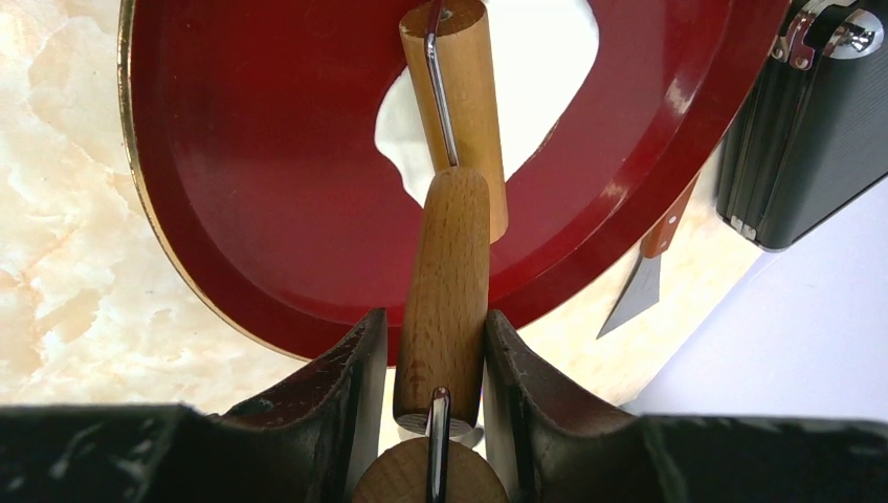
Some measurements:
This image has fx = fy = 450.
[request] Does the wooden roller seen at <445, 311> stretch wider than 10 millimetres? Yes or no?
[reply] yes
[request] between the wooden roller seen at <445, 311> and the black case seen at <805, 140> which is further from camera
Answer in a sentence.
[reply] The farther one is the black case.
[request] Quick one: depth of the dough seen at <544, 30>? No need to be exact. Answer in a sentence.
[reply] I'd say 181 millimetres.
